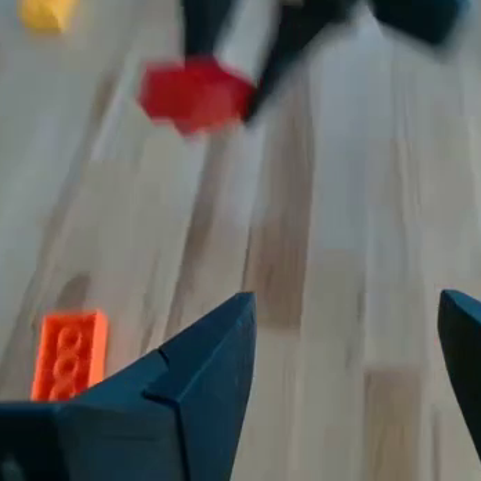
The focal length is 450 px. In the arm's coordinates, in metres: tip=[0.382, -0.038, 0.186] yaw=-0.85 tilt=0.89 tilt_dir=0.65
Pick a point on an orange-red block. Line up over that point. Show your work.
Orange-red block: pixel (69, 371)
Going straight down, the gripper lands at: (296, 421)
Gap right in the picture: about -0.135 m
Gap up in the picture: about 0.022 m
Picture right, in the arm's axes = (cos(yaw), sin(yaw)) = (cos(-0.85), sin(-0.85)) = (0.660, -0.751)
Picture up, in the arm's axes = (-sin(yaw), cos(yaw)) = (0.751, 0.660)
Move = gap right * picture right + gap up * picture up = -0.135 * (0.660, -0.751) + 0.022 * (0.751, 0.660) = (-0.073, 0.116) m
Target = tip + move = (0.382, -0.038) + (-0.073, 0.116) = (0.309, 0.078) m
Length of the move = sqrt((-0.073)^2 + 0.116^2) = 0.137 m
Lined up already (within 0.02 m)? 0.137 >= 0.02, so no
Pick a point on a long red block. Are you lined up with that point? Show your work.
Long red block: pixel (188, 82)
Going straight down, the gripper lands at: (296, 421)
Gap right in the picture: about -0.060 m
Gap up in the picture: about 0.113 m
Picture right, in the arm's axes = (cos(yaw), sin(yaw)) = (cos(-0.85), sin(-0.85)) = (0.660, -0.751)
Picture up, in the arm's axes = (-sin(yaw), cos(yaw)) = (0.751, 0.660)
Move = gap right * picture right + gap up * picture up = -0.060 * (0.660, -0.751) + 0.113 * (0.751, 0.660) = (0.045, 0.120) m
Target = tip + move = (0.382, -0.038) + (0.045, 0.120) = (0.427, 0.082) m
Length of the move = sqrt(0.045^2 + 0.120^2) = 0.128 m
Lined up (within 0.02 m)? 0.128 >= 0.02, so no
